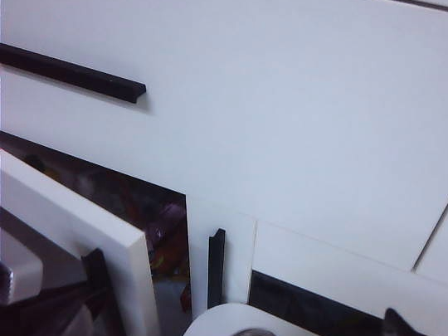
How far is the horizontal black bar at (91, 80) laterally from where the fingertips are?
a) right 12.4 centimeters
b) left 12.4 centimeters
b)
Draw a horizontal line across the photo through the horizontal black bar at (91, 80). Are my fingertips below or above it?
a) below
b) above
a)
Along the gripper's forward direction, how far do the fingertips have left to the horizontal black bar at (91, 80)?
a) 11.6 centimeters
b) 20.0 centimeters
b)
